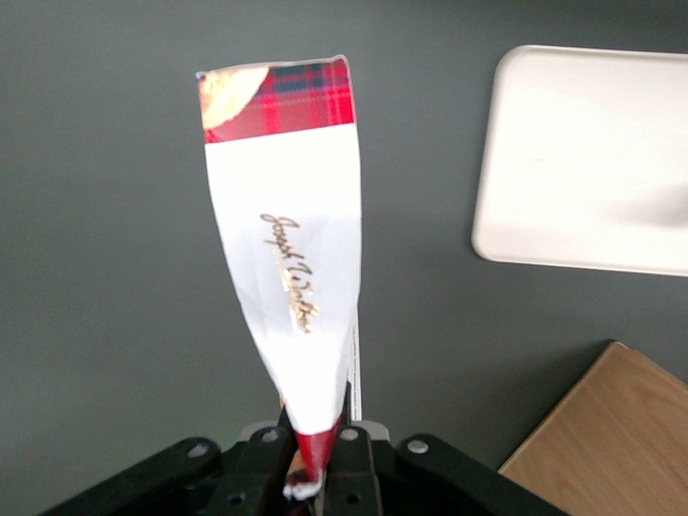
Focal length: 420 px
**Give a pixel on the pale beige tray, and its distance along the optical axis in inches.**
(586, 161), 20.7 inches

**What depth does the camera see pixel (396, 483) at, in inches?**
Roughly 4.2 inches

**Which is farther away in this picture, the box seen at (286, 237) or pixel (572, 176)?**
Pixel (572, 176)

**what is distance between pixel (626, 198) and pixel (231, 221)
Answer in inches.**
Roughly 22.9 inches

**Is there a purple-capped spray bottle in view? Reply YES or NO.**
NO

